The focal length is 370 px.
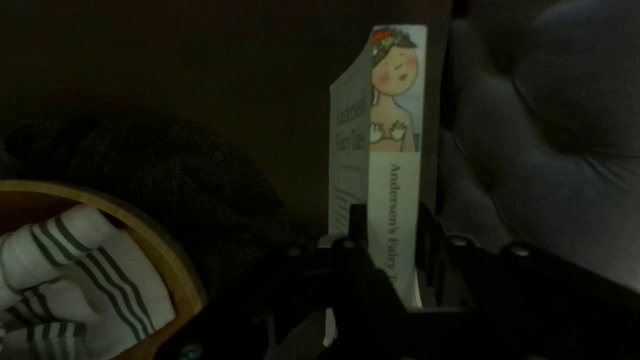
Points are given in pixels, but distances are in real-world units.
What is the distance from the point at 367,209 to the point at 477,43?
0.46 m

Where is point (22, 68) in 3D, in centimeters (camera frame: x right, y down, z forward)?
(-31.2, -11.8, 38.3)

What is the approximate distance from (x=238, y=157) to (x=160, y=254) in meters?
0.18

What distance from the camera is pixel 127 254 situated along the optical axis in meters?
0.32

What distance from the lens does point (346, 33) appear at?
1.599 feet

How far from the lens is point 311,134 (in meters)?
0.51

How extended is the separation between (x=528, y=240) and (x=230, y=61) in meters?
0.43

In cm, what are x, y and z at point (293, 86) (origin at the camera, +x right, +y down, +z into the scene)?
(-3.7, -12.6, 48.5)

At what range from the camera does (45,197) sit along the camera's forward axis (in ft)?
0.94

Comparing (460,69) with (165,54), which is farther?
(460,69)

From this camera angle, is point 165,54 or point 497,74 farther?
point 497,74

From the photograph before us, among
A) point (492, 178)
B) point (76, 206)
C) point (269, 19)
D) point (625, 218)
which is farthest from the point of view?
point (492, 178)

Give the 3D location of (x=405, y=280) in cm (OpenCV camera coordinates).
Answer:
(3.5, 4.1, 15.4)

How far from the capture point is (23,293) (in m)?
0.31

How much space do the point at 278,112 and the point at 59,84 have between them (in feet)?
0.80

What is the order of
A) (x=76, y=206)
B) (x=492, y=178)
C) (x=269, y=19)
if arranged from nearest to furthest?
(x=76, y=206)
(x=269, y=19)
(x=492, y=178)

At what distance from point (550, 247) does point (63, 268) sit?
501 mm

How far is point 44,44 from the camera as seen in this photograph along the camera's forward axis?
0.38 m

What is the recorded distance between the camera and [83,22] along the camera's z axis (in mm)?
390

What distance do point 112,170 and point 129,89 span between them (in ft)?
0.39

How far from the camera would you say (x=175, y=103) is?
44.1 centimetres

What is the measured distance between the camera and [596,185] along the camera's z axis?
1.255 ft

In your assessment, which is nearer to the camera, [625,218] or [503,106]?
[625,218]
